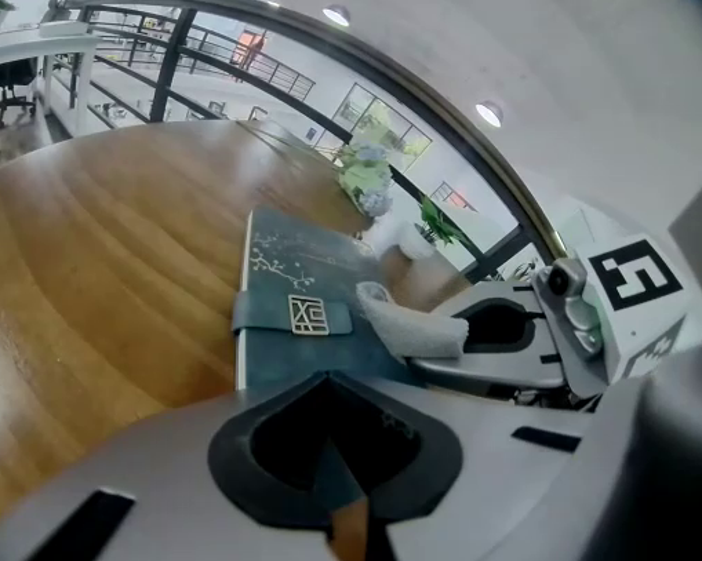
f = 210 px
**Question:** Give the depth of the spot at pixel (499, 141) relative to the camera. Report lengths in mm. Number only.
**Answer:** 433

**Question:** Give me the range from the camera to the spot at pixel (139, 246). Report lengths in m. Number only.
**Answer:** 0.091

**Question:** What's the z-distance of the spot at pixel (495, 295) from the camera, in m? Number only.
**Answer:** 0.154

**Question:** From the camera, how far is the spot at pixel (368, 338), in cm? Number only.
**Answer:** 14.6

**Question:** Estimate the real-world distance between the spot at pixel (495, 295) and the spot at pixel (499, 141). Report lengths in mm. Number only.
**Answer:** 546

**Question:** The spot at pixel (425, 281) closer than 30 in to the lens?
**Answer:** Yes.

